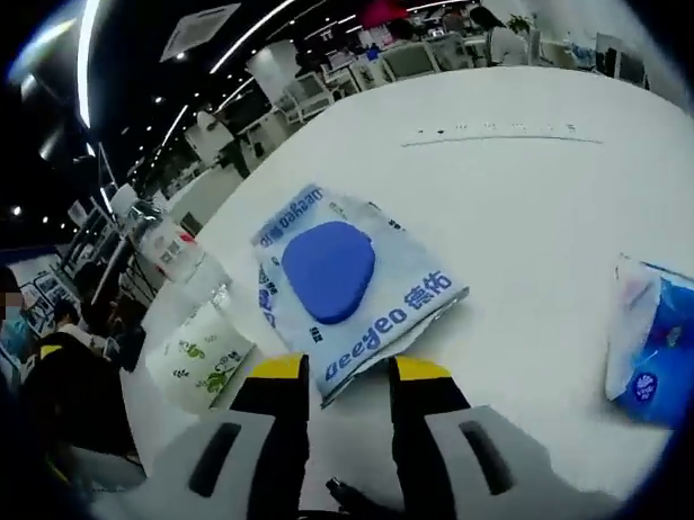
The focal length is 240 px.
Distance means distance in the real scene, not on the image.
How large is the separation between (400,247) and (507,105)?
354mm

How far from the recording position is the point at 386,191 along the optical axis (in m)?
0.24

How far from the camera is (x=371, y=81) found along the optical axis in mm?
4046

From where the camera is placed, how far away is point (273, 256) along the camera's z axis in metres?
0.24

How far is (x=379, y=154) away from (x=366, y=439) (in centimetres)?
32.8

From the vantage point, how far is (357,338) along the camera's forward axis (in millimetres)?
137

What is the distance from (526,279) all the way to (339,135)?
1.518 ft

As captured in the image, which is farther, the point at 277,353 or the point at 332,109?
the point at 332,109

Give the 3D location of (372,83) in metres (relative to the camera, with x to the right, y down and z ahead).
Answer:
(0.537, -3.750, 4.044)

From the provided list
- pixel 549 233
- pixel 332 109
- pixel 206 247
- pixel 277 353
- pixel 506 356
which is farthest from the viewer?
pixel 332 109

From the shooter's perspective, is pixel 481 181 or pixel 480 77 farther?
pixel 480 77

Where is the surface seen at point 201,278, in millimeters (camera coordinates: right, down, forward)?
(-165, 22, 233)

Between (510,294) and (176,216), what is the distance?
2.01 meters

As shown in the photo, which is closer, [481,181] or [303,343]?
[303,343]

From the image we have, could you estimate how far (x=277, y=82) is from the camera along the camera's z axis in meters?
4.33

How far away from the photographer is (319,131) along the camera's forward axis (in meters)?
0.58

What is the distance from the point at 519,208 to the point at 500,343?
0.11 m

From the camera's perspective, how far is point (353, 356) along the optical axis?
12.5 cm

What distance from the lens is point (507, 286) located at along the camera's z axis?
0.403ft

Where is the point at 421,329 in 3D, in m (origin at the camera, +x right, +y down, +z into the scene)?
(0.039, 0.037, 0.118)

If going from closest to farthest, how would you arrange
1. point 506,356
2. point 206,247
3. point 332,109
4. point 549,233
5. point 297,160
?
1. point 506,356
2. point 549,233
3. point 206,247
4. point 297,160
5. point 332,109

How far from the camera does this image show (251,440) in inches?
1.86

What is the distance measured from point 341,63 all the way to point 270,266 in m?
3.72
